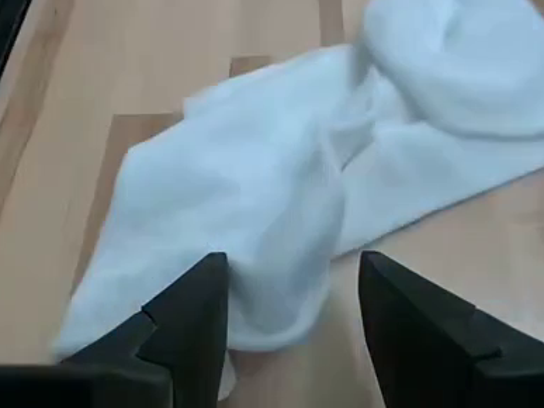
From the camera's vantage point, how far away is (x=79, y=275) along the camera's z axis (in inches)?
5.40

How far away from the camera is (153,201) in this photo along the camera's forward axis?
134 millimetres

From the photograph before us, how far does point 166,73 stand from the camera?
172 millimetres

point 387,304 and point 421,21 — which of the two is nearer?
point 387,304

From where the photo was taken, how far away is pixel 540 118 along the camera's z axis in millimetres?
143

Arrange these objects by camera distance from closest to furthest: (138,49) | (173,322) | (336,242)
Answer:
(173,322), (336,242), (138,49)

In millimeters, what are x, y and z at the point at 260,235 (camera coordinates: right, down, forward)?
(-3, 8, 124)

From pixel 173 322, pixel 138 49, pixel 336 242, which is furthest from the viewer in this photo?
pixel 138 49

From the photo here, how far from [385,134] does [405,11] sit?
1.73 inches

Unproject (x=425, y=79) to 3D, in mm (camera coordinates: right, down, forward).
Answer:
(46, -38, 141)

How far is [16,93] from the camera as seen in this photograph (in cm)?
17.4

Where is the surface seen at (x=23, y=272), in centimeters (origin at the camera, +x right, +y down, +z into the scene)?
(-7.8, 2.1, 13.9)

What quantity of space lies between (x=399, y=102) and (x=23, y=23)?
16.5 centimetres

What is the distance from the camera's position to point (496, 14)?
155mm

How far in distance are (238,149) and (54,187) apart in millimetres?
67

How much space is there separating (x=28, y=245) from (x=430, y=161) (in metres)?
0.13

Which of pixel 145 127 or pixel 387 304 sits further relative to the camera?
pixel 145 127

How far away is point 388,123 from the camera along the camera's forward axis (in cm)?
14.2

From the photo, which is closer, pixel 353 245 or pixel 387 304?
pixel 387 304

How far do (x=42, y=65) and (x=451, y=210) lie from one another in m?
0.16

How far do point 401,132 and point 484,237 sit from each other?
3.8 centimetres

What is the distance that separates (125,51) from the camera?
179 mm

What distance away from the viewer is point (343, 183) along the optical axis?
13.4 cm
